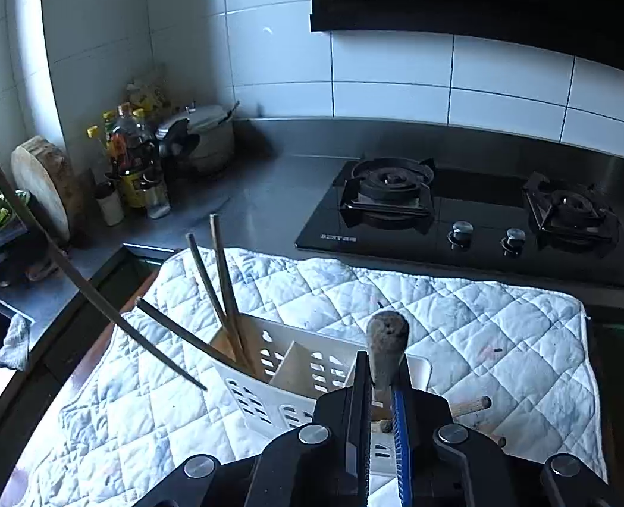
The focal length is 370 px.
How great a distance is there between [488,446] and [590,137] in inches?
42.07

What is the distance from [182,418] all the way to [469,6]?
0.976 meters

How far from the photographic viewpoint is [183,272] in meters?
0.653

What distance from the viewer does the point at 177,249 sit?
30.09 inches

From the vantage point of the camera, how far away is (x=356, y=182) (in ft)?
2.650

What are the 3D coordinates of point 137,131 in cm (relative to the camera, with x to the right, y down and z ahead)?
(-47.0, -31.8, 85.2)

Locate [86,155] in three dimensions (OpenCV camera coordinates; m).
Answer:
(-0.677, -0.291, 0.907)

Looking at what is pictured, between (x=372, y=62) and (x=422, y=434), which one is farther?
(x=372, y=62)

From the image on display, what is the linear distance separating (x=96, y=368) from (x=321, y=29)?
2.916 ft

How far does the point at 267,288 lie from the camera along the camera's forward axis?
591 mm

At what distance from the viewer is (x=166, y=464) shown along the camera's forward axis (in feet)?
1.177

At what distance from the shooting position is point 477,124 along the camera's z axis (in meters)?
0.887

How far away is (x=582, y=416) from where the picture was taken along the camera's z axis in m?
0.321

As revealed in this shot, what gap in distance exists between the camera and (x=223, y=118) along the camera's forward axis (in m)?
0.992

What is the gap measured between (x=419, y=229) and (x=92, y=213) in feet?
2.939

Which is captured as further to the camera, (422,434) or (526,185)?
(526,185)

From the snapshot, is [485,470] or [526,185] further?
[526,185]
